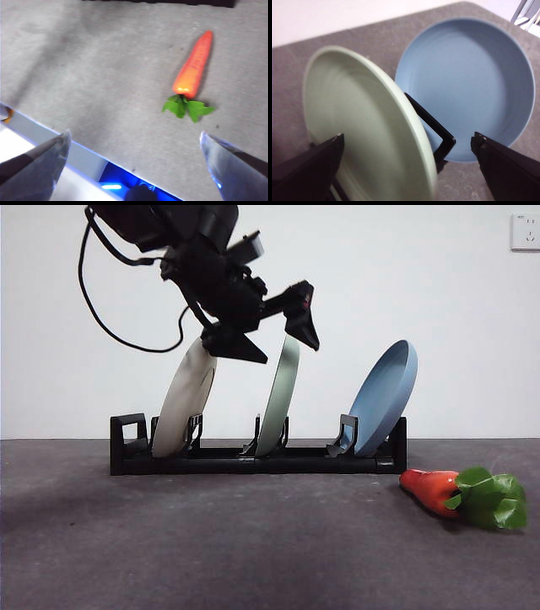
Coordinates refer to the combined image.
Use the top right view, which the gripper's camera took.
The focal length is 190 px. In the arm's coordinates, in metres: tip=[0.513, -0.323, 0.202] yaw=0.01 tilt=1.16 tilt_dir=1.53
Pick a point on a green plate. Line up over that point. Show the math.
Green plate: pixel (356, 125)
Spot straight below the gripper: (401, 176)
Offset right in the image ≈ -0.052 m
Offset up in the image ≈ 0.058 m
Image right, in the arm's axes = (cos(yaw), sin(yaw)) = (cos(0.01), sin(0.01)) = (1.000, 0.010)
Image up, in the arm's axes = (-sin(yaw), cos(yaw)) = (-0.010, 1.000)
Move = offset right × image right + offset up × image up = -0.052 × (1.000, 0.010) + 0.058 × (-0.010, 1.000) = (-0.053, 0.057) m
Goal = tip + move = (0.513, -0.323) + (-0.053, 0.057) = (0.460, -0.266) m
Length of the move = √((-0.053)² + 0.057²) = 0.078 m
Lined up before moving (within 0.02 m)? 0.078 ≥ 0.02, so no
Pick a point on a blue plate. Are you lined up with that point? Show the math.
Blue plate: pixel (469, 84)
Spot straight below the gripper: (401, 176)
Offset right in the image ≈ 0.094 m
Offset up in the image ≈ 0.139 m
Image right, in the arm's axes = (cos(yaw), sin(yaw)) = (cos(0.01), sin(0.01)) = (1.000, 0.010)
Image up, in the arm's axes = (-sin(yaw), cos(yaw)) = (-0.010, 1.000)
Move = offset right × image right + offset up × image up = 0.094 × (1.000, 0.010) + 0.139 × (-0.010, 1.000) = (0.093, 0.140) m
Goal = tip + move = (0.513, -0.323) + (0.093, 0.140) = (0.606, -0.183) m
Length of the move = √(0.093² + 0.140²) = 0.168 m
Lined up (within 0.02 m)? 0.168 ≥ 0.02, so no
